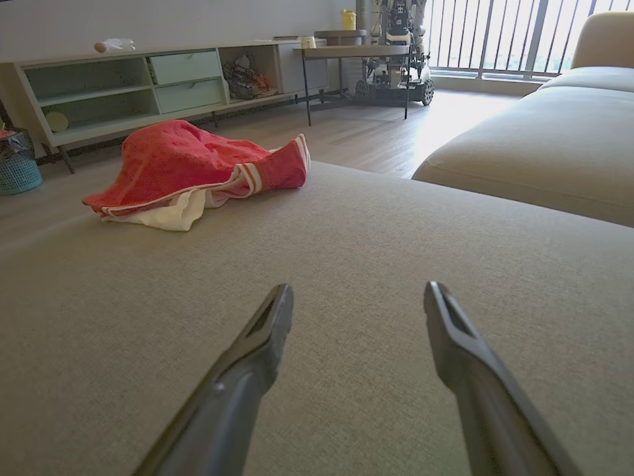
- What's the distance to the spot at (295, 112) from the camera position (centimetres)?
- 268.4cm
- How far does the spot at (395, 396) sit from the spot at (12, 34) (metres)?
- 2.409m
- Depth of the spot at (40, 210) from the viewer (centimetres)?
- 149.6cm
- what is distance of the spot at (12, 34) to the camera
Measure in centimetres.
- 166.8cm
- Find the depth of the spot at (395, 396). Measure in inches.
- 6.4in
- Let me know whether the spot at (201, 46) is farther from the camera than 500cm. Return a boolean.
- false
